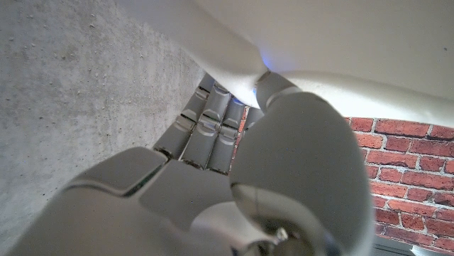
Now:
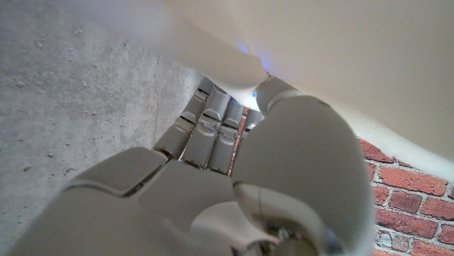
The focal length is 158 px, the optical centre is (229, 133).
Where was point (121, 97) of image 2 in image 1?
[165, 106]
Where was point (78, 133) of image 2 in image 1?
[148, 128]
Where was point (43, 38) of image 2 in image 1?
[136, 81]
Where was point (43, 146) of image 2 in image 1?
[137, 135]
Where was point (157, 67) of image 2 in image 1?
[182, 84]
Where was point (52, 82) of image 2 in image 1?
[139, 102]
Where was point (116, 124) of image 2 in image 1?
[163, 122]
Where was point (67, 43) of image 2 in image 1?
[144, 81]
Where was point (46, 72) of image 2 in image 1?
[137, 97]
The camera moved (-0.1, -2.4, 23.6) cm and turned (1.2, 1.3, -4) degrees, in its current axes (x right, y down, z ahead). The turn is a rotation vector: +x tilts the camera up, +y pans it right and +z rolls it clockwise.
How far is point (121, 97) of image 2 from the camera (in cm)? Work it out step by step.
Same point in image 1: (165, 106)
Lens distortion: small
With the camera's turn undone = (165, 106) rotated by (-1.2, -1.3, 4) degrees = (163, 105)
Parallax in x = 163 − 121 = 42 px
Pixels from centre = 163 − 229 = -66 px
Depth = (focal length × move right − pixels from centre × move ahead) / parallax = (158 × (-0.1) − (-66) × 23.6) / 42 = (-15.8 − (-1557.6)) / 42 = 1541.8 / 42 = 36.7 cm
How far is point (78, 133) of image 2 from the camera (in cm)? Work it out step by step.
Same point in image 1: (148, 128)
Lens distortion: small
With the camera's turn undone = (148, 128) rotated by (-1.2, -1.3, 4) degrees = (144, 125)
Parallax in x = 144 − 78 = 66 px
Pixels from centre = 144 − 229 = -85 px
Depth = (focal length × move right − pixels from centre × move ahead) / parallax = (158 × (-0.1) − (-85) × 23.6) / 66 = (-15.8 − (-2006)) / 66 = 1990.2 / 66 = 30.2 cm
